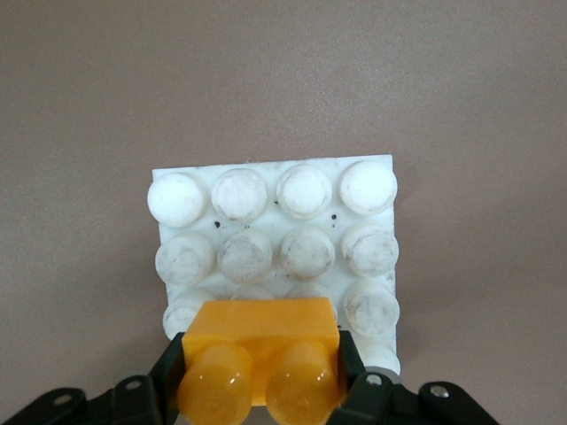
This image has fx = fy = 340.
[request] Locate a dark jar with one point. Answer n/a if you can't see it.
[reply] n/a
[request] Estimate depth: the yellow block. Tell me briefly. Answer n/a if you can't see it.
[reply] The yellow block appears at a camera distance of 13.5 centimetres.
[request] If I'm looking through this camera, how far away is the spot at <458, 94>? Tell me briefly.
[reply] The camera is separated from the spot at <458, 94> by 17.7 centimetres.
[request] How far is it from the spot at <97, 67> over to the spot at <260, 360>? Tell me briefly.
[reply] Straight-line distance, the spot at <97, 67> to the spot at <260, 360>: 16.7 centimetres.
